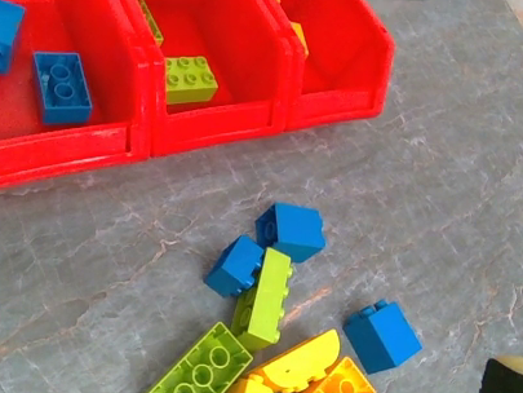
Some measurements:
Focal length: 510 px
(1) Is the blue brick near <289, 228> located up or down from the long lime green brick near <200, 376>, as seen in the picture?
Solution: Up
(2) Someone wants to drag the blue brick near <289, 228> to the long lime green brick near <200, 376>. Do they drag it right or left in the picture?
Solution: Left
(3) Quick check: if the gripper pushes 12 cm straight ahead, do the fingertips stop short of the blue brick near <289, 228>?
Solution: Yes
